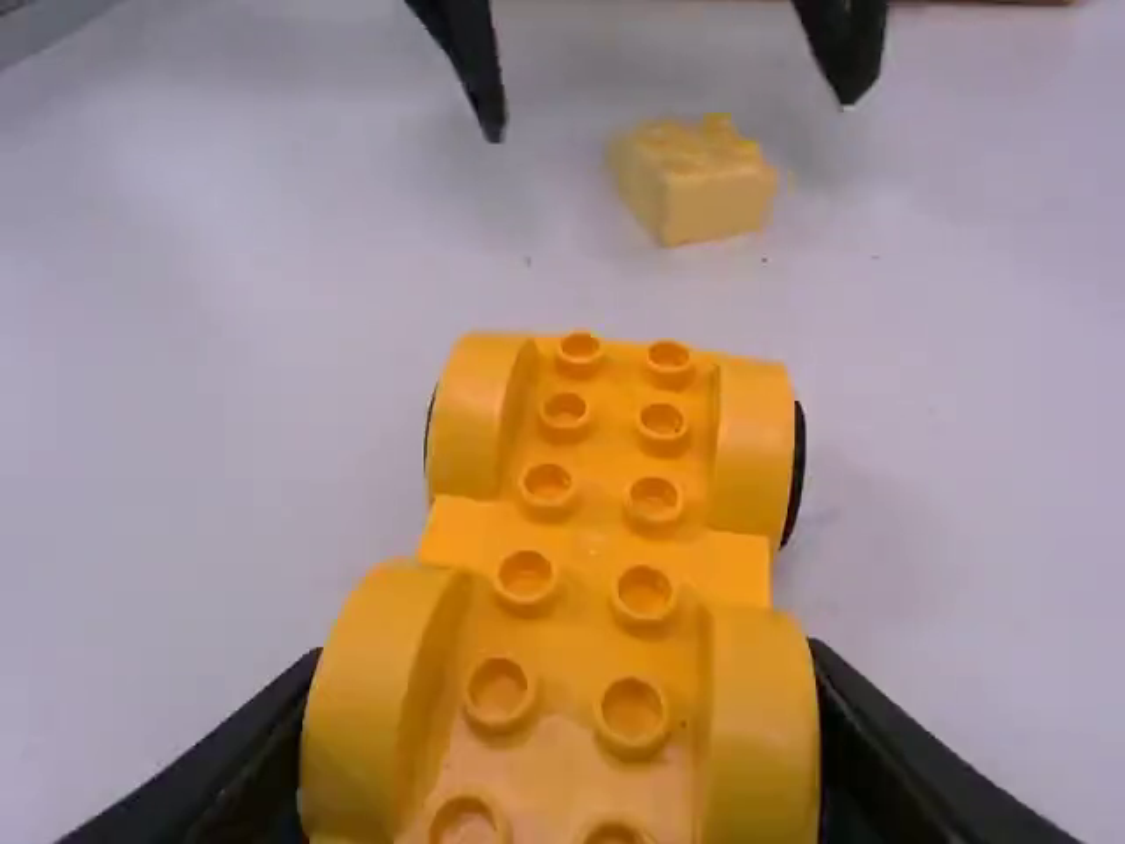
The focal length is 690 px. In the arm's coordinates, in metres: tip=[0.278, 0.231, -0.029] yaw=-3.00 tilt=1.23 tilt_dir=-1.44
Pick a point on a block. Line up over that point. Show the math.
Block: pixel (695, 187)
Spot straight below the gripper: (569, 682)
Gap right in the image ≈ 0.034 m
Gap up in the image ≈ 0.134 m
Image right, in the arm's axes = (cos(yaw), sin(yaw)) = (cos(-3.00), sin(-3.00)) = (-0.990, -0.141)
Image up, in the arm's axes = (-sin(yaw), cos(yaw)) = (0.141, -0.990)
Move = gap right * image right + gap up * image up = 0.034 * (-0.990, -0.141) + 0.134 * (0.141, -0.990) = (-0.015, -0.137) m
Target = tip + move = (0.278, 0.231) + (-0.015, -0.137) = (0.263, 0.094) m
Distance to move = sqrt((-0.015)^2 + (-0.137)^2) = 0.138 m
Already lined up (within 0.02 m)? 0.138 >= 0.02, so no
